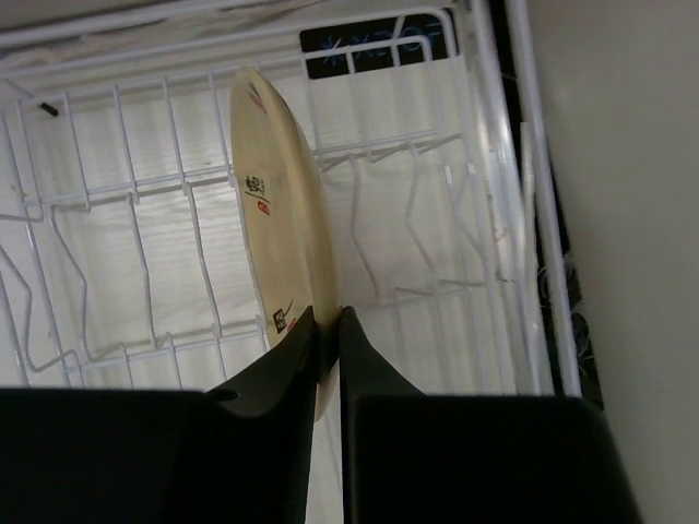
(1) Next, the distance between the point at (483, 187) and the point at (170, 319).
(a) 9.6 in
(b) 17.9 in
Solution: a
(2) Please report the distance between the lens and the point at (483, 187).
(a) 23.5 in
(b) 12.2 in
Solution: b
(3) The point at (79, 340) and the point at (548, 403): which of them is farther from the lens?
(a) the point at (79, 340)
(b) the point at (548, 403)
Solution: a
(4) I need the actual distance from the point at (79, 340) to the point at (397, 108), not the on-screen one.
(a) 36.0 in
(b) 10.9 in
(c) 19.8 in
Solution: b
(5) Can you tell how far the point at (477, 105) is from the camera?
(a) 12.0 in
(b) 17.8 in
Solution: a
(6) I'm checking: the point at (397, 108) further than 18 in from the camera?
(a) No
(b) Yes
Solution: a
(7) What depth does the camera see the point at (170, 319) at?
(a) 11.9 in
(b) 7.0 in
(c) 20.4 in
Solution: a
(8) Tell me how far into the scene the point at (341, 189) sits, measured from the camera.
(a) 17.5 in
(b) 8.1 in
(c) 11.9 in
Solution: c
